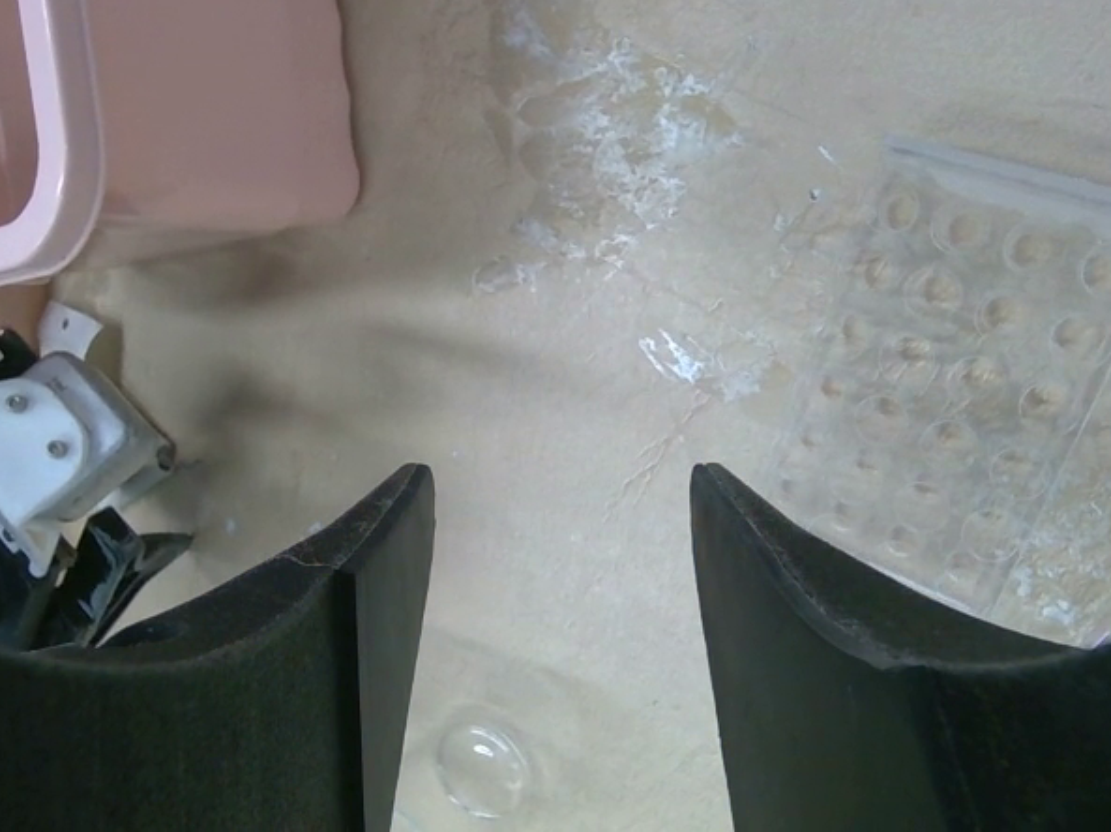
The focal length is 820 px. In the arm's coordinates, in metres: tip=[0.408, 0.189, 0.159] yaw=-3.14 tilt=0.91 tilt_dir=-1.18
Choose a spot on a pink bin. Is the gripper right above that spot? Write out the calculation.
Pink bin: at (55, 100)
Going straight down, the gripper lands at: (748, 411)
Offset right in the picture ≈ -0.137 m
Offset up in the picture ≈ 0.083 m
Picture right, in the arm's axes = (cos(yaw), sin(yaw)) = (cos(-3.14), sin(-3.14)) = (-1.000, -0.002)
Picture up, in the arm's axes = (-sin(yaw), cos(yaw)) = (0.002, -1.000)
Move = offset right × picture right + offset up × picture up = -0.137 × (-1.000, -0.002) + 0.083 × (0.002, -1.000) = (0.137, -0.083) m
Goal = tip + move = (0.408, 0.189) + (0.137, -0.083) = (0.545, 0.106) m
Distance to move = √(0.137² + (-0.083)²) = 0.160 m
Lined up (within 0.02 m)? 0.160 ≥ 0.02, so no
